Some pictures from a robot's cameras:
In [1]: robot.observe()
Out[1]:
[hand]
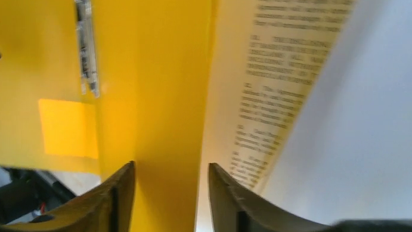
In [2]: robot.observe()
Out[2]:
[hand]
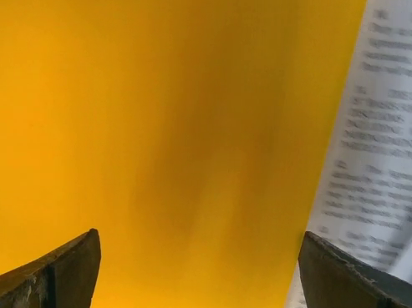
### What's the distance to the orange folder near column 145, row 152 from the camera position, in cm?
Close to 17.3 cm.

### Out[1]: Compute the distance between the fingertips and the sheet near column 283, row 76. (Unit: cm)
The gap is 8.8 cm.

